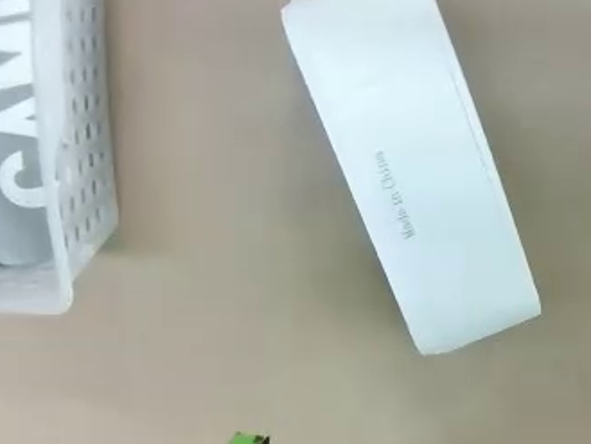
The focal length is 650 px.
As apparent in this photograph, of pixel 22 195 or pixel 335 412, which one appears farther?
pixel 335 412

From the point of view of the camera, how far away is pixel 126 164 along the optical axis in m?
0.289

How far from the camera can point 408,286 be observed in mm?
223

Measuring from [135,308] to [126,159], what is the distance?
0.073 metres

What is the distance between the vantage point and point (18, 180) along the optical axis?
225 mm

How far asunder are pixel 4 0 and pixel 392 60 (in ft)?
0.446

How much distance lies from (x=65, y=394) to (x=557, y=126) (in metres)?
0.285

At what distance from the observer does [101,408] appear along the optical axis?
339 millimetres

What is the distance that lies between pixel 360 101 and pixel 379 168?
23 millimetres

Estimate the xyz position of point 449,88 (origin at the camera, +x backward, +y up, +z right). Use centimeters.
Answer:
(-20.2, 4.3, 4.8)

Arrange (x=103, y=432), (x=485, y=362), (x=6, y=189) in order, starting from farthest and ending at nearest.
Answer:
(x=103, y=432)
(x=485, y=362)
(x=6, y=189)

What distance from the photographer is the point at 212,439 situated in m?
0.327

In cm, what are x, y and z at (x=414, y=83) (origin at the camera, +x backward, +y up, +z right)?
(-20.3, 4.4, 3.7)

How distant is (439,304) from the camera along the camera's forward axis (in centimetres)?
22.4

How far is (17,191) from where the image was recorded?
22.6 centimetres

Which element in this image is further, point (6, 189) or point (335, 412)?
point (335, 412)

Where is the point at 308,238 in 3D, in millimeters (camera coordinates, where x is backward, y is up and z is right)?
(-281, -7, 5)

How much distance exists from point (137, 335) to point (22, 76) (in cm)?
14.8

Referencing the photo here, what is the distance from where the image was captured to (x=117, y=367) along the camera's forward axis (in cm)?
32.7

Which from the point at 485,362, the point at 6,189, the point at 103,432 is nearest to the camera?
the point at 6,189

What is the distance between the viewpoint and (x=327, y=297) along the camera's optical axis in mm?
288

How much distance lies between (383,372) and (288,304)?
0.054 metres

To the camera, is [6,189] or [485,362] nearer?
[6,189]
